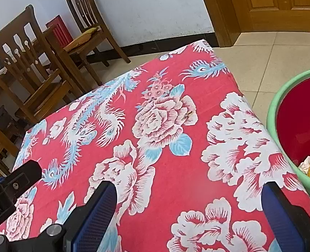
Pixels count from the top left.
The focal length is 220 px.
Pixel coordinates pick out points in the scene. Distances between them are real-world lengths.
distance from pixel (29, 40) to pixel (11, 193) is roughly 122.0 cm
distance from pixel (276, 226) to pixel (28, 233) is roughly 40.0 cm
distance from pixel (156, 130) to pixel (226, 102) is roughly 11.4 cm
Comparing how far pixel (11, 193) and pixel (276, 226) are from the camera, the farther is pixel (11, 193).
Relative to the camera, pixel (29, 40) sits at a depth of 104.9 cm.
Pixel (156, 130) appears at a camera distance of 34.1 cm.
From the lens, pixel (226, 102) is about 31.3 cm away.
